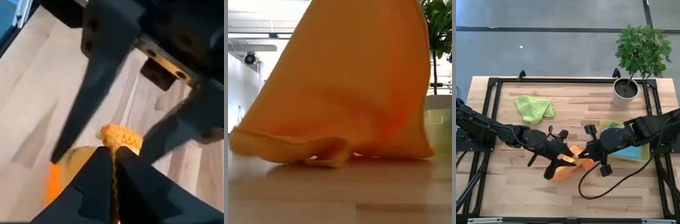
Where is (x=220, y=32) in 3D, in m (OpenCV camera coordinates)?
(0.048, -0.035, 0.137)

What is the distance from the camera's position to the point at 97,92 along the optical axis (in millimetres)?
151

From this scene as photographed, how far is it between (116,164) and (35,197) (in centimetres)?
31.5

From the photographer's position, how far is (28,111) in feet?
1.459

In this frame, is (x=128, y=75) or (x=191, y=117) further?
(x=128, y=75)

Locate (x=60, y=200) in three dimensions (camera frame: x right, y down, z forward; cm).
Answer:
(-1.2, 2.0, 6.6)

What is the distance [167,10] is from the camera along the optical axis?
0.143m

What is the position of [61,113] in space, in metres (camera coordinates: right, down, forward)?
(-0.079, 0.003, 0.455)

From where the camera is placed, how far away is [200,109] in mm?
145

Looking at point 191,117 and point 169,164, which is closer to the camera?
point 191,117

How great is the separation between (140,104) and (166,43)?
346mm

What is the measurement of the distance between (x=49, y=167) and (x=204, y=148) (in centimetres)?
23.9

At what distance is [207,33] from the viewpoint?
0.135 m

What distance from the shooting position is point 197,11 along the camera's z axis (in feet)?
0.455

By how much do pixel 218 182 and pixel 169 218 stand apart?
0.421m

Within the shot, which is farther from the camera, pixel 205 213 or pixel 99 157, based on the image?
pixel 99 157

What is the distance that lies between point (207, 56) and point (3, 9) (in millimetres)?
1763

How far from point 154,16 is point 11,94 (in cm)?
35.5

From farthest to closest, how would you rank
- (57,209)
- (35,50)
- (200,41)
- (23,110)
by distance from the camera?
(35,50) → (23,110) → (200,41) → (57,209)

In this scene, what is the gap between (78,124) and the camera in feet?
0.509

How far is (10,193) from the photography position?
1.222 feet

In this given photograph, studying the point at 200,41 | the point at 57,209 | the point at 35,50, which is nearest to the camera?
the point at 57,209

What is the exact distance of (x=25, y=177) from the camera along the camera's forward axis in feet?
1.276
